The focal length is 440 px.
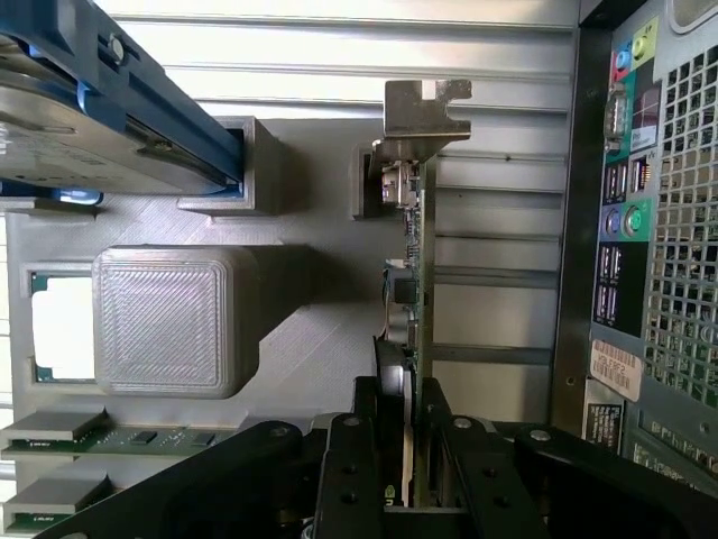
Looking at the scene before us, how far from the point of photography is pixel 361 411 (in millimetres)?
121

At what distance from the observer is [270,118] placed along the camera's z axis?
0.224 m

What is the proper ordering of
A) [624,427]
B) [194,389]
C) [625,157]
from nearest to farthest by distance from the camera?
[194,389] < [625,157] < [624,427]

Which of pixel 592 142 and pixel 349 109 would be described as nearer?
pixel 592 142

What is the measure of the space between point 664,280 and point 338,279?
0.444 feet

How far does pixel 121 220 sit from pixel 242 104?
85 millimetres

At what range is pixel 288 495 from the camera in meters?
0.099

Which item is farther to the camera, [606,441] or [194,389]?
[606,441]

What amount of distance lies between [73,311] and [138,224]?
52 mm

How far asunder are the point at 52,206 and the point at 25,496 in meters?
0.143

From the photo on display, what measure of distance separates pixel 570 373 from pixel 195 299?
0.620 feet

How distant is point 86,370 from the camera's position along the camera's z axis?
8.39 inches

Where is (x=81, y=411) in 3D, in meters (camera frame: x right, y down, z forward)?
(-0.144, 0.071, 0.227)

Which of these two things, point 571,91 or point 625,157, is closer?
point 625,157

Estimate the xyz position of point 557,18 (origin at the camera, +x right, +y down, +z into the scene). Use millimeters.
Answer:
(98, -126, 214)

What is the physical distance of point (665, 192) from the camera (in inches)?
6.18

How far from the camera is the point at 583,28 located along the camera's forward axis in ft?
0.645

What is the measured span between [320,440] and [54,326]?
0.174m

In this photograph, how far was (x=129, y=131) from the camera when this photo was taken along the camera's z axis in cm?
11.0

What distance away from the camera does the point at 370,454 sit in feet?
0.306

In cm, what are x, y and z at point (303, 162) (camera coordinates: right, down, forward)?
(-2.7, -5.5, 21.8)

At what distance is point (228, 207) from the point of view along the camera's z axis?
18.3cm

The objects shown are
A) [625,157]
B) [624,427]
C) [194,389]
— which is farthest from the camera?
[624,427]
